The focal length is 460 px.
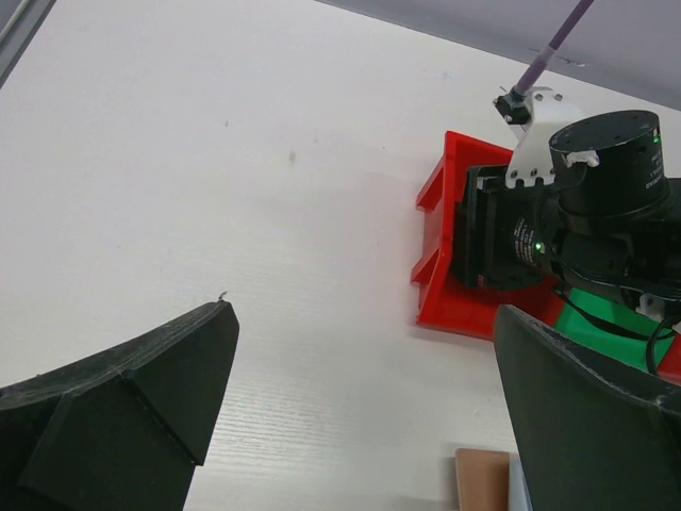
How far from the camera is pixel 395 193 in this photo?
18.85 inches

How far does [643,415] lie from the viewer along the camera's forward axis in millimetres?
61

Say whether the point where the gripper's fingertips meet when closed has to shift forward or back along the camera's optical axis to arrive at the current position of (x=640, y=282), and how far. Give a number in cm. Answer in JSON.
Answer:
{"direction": "forward", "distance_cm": 9.8}

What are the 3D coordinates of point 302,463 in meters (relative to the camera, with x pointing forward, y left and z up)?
(0.339, 0.027, -0.153)

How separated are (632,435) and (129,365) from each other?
0.089m

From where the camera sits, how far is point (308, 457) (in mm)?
342

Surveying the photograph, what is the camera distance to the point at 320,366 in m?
0.376

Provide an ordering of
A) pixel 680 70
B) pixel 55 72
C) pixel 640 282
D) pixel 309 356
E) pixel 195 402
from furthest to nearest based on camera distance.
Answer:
1. pixel 680 70
2. pixel 55 72
3. pixel 309 356
4. pixel 640 282
5. pixel 195 402

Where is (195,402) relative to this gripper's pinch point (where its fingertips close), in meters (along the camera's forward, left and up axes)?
(-0.029, 0.044, -0.019)

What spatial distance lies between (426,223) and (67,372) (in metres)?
0.401

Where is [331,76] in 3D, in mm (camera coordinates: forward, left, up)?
(544, 10, 210)

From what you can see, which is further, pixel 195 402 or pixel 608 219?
pixel 608 219

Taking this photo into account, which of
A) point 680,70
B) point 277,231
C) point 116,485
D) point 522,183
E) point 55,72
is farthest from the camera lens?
point 680,70

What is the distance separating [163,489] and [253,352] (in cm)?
26.9

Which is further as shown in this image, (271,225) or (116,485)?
(271,225)

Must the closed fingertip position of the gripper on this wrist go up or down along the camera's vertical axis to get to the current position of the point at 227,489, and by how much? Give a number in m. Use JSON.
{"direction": "down", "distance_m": 0.143}

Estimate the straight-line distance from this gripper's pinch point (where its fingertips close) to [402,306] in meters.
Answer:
0.275

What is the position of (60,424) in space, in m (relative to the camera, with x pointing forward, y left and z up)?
(0.072, 0.042, -0.025)

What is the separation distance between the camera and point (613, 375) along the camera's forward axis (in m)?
0.082

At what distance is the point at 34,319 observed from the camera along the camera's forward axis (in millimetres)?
349

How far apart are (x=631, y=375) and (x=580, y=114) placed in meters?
0.278

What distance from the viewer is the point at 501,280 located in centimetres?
35.4

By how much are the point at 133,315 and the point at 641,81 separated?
0.796 meters

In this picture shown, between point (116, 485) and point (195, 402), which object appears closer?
point (116, 485)

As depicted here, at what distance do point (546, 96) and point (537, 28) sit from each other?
417 millimetres

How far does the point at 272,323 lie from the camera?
0.385 meters

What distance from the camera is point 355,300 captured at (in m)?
0.411
